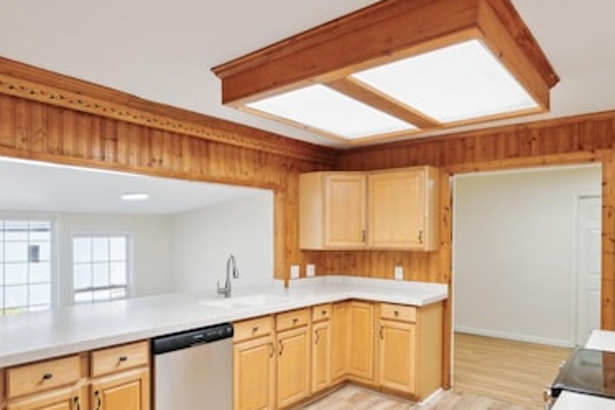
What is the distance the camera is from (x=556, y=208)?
5.84m

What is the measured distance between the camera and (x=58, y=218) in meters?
5.33

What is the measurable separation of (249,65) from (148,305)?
1.94 metres

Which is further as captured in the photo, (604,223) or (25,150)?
(604,223)

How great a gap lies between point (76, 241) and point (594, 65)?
18.6 feet

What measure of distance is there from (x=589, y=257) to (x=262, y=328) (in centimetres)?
455

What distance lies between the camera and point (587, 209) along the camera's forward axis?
5672 mm

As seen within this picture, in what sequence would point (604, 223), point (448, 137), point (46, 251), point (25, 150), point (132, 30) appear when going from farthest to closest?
point (46, 251) > point (448, 137) > point (604, 223) > point (25, 150) > point (132, 30)

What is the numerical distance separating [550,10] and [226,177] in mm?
2453

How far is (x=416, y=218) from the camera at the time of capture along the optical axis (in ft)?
13.1

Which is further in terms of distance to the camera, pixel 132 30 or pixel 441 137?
pixel 441 137

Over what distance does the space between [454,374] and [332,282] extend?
1.55 metres

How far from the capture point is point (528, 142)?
3795 mm

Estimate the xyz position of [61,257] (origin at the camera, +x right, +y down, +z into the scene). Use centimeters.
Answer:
(-319, 69, 536)

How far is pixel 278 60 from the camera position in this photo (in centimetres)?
223

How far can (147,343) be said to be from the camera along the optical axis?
7.73 ft

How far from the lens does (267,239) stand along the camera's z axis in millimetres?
4733

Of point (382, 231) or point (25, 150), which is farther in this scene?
point (382, 231)

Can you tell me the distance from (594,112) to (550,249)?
2.86m

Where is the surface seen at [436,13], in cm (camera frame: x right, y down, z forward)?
(47, -70, 172)

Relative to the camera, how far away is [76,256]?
557 centimetres

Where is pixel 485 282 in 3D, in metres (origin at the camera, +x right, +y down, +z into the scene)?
(2.52, 1.13, 6.32)

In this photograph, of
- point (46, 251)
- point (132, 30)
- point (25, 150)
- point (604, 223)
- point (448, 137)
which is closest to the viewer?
point (132, 30)
